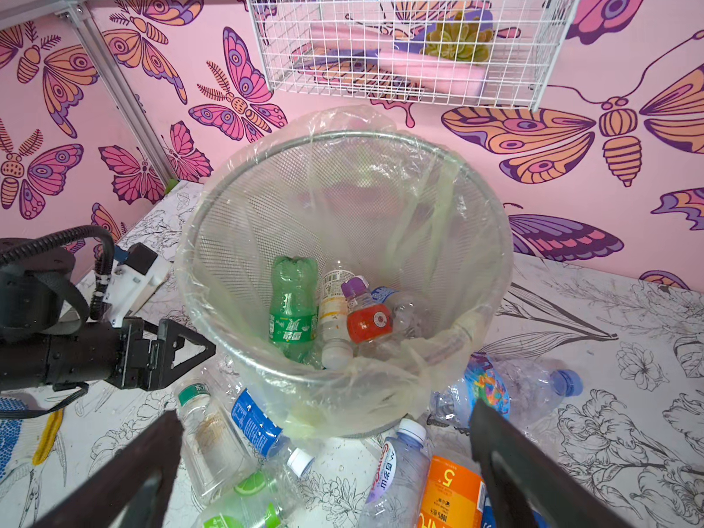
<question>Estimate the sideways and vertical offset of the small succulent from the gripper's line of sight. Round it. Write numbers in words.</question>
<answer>Five inches to the right / five inches up.</answer>
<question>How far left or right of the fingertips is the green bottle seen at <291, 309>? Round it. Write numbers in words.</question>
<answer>Two inches to the left.</answer>
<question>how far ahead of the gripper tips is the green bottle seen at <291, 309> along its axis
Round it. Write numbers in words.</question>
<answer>Nine inches.</answer>
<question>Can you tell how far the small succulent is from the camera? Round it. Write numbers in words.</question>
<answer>Eleven inches.</answer>
